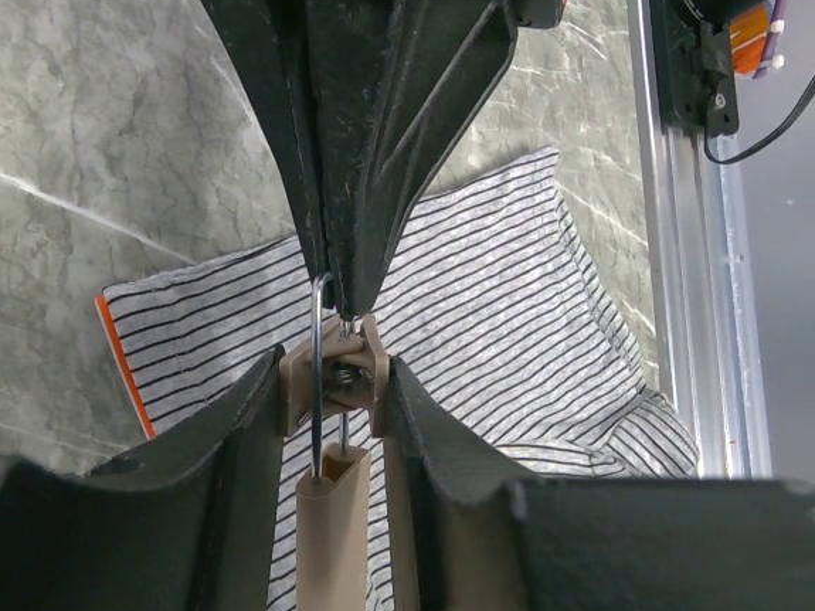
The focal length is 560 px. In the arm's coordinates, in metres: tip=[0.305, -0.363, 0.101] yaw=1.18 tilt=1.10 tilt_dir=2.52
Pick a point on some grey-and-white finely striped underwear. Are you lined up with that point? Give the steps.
Grey-and-white finely striped underwear: at (495, 308)
Going straight down, the gripper lands at: (337, 367)
Offset right in the image: about 0.119 m
Offset up in the image: about 0.037 m
Image right, in the arm's axes = (cos(yaw), sin(yaw)) = (cos(1.18), sin(1.18)) = (0.381, 0.925)
Image up, in the arm's axes = (-sin(yaw), cos(yaw)) = (-0.925, 0.381)
Move = offset right * image right + offset up * image up = 0.119 * (0.381, 0.925) + 0.037 * (-0.925, 0.381) = (0.011, 0.124) m
Goal = tip + move = (0.305, -0.363) + (0.011, 0.124) = (0.316, -0.239) m
Distance to move = sqrt(0.011^2 + 0.124^2) = 0.124 m
Lined up (within 0.02 m)? 0.124 >= 0.02, so no
